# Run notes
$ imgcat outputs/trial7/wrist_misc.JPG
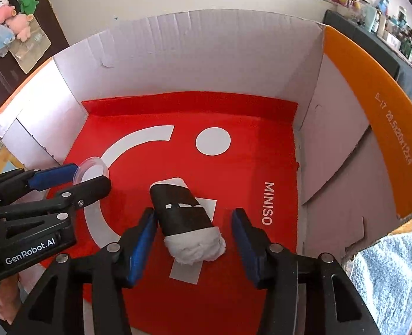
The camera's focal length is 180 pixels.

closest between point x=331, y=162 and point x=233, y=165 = point x=331, y=162
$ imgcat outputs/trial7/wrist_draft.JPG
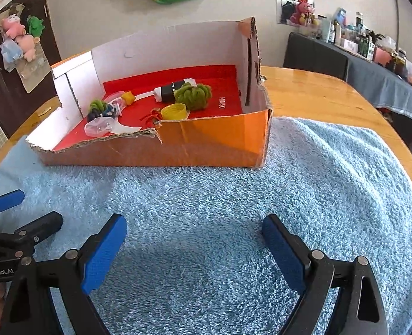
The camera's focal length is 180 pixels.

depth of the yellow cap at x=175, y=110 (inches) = 7.9
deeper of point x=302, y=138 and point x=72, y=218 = point x=302, y=138
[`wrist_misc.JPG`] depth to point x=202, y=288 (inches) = 4.0
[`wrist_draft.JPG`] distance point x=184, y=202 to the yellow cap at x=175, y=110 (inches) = 4.5
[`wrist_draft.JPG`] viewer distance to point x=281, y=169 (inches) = 5.8
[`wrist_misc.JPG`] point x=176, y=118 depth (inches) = 7.3
